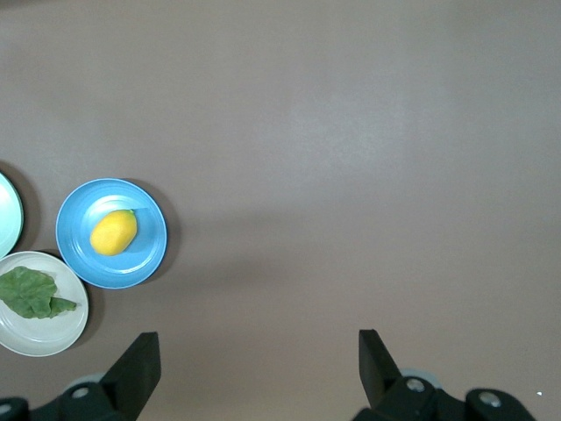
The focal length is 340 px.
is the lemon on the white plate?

no, it's on the blue plate

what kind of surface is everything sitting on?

A plain, smooth grey-beige surface with a slight sheen.

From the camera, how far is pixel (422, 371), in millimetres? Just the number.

607

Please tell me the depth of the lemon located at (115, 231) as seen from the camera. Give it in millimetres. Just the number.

542

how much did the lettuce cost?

can't tell from a photo

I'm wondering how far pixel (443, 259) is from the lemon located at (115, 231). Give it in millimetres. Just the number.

554

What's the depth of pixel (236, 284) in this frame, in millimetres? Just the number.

606

